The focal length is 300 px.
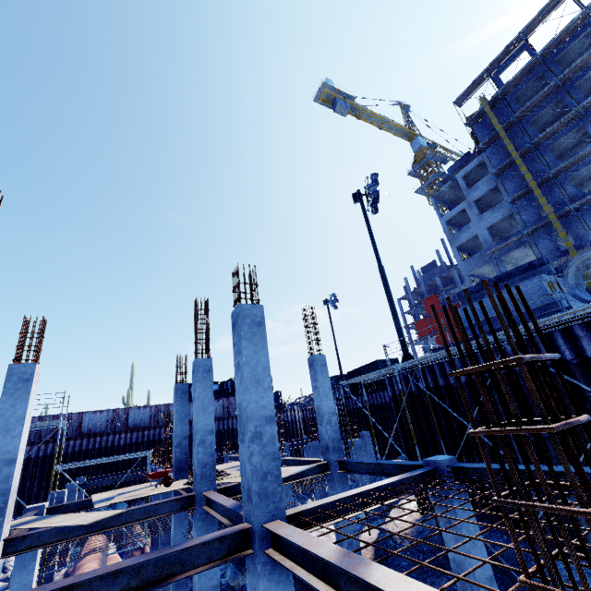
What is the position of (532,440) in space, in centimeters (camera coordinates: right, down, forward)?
(760, 467, 948)

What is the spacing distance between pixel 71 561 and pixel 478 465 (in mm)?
25218

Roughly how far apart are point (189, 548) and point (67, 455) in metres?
29.9

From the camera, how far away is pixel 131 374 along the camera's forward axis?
1692 inches

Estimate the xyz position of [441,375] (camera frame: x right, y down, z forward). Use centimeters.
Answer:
(616, 336, 1245)

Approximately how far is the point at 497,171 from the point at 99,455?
49.6m

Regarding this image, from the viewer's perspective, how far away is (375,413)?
2641 centimetres

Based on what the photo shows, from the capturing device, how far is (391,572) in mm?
2979

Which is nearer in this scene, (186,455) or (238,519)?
(238,519)

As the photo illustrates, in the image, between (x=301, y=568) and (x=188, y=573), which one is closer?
(x=301, y=568)

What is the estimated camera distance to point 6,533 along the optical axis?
717cm

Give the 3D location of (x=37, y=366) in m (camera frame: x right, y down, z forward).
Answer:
(-7.49, 2.05, 8.58)

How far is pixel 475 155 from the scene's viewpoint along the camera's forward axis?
40719 millimetres

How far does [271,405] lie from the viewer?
238 inches

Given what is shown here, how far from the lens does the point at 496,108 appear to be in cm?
3441

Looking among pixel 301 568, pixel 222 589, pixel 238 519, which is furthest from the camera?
pixel 222 589

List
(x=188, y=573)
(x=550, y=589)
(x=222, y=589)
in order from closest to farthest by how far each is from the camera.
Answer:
(x=550, y=589)
(x=188, y=573)
(x=222, y=589)

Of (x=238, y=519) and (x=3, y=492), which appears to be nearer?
(x=238, y=519)

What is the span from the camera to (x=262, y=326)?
6.71 metres

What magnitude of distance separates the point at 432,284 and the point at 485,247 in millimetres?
37337

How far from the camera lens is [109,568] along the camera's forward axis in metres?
4.24

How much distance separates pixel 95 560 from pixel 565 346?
1875cm

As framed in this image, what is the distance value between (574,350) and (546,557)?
9.95 m
